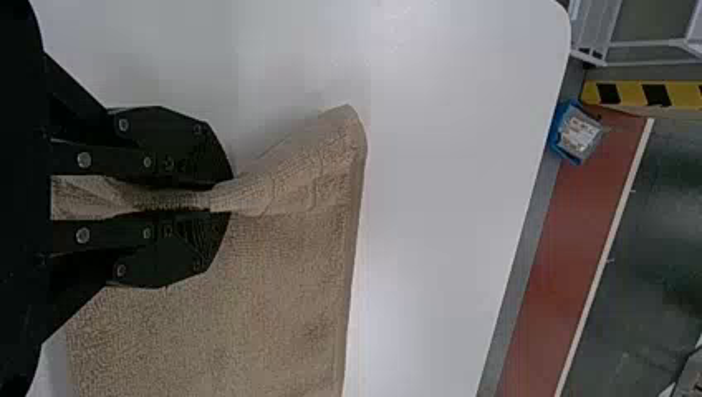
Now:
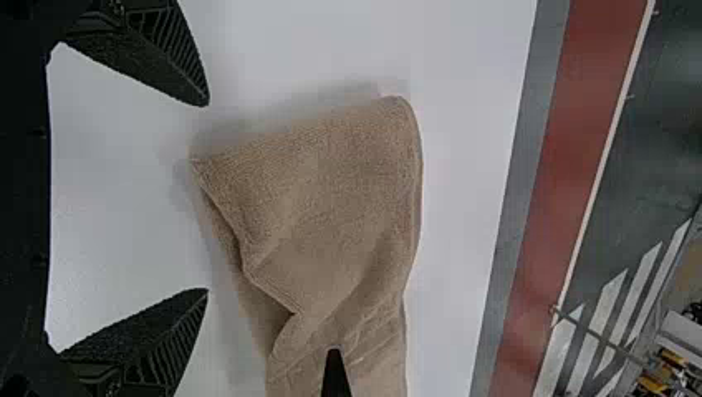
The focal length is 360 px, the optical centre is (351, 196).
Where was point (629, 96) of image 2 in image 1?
[612, 257]
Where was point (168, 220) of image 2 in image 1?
out of view
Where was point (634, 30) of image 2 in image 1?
[617, 200]
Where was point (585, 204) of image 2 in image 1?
[565, 357]
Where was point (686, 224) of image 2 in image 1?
[669, 388]
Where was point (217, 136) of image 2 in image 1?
out of view
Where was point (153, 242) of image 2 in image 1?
out of view
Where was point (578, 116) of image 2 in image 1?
[562, 272]
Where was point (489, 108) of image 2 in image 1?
out of view
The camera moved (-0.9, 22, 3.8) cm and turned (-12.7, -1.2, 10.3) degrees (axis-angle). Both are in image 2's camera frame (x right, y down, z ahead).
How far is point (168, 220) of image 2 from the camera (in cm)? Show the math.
In image 1: out of view, so can't triangulate
Depth by eye ≈ 24.8 cm
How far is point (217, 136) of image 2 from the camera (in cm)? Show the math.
In image 1: out of view, so can't triangulate
Depth by eye ≈ 24.6 cm
